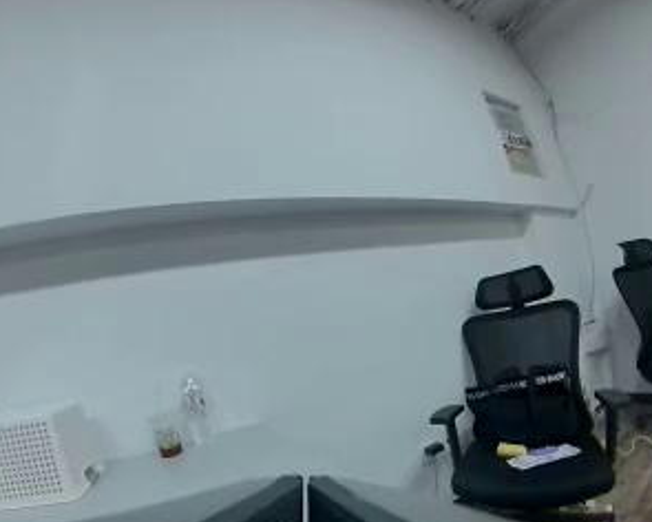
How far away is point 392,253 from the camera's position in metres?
1.440

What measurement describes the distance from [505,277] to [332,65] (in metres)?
1.239

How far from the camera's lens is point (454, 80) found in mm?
1823

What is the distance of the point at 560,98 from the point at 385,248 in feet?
7.199

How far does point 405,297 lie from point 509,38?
266.5 cm

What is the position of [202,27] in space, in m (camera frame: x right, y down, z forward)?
(-0.465, -0.936, 1.165)

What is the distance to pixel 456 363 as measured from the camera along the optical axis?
1468mm

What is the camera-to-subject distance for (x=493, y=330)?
4.818 feet

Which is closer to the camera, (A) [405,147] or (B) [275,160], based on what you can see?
(B) [275,160]

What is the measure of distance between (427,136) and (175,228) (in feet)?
3.892

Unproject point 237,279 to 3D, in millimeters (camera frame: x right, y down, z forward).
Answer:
(-301, 60, 1114)

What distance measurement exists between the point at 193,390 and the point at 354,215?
36.13 inches

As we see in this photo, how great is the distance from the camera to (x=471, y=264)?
1.666m

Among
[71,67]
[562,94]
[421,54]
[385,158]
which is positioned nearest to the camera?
[71,67]

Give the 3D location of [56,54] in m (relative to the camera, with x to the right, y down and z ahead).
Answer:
(-0.904, -0.758, 0.886)

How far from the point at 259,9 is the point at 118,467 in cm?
182.5

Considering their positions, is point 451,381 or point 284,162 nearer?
point 284,162

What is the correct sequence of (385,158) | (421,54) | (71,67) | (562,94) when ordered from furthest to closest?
(562,94)
(421,54)
(385,158)
(71,67)

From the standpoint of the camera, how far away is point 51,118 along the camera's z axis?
0.833 meters

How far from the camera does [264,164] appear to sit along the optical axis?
3.634 ft

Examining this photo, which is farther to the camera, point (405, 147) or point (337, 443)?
point (405, 147)

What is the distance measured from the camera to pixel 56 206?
781 mm

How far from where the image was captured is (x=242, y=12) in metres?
1.276
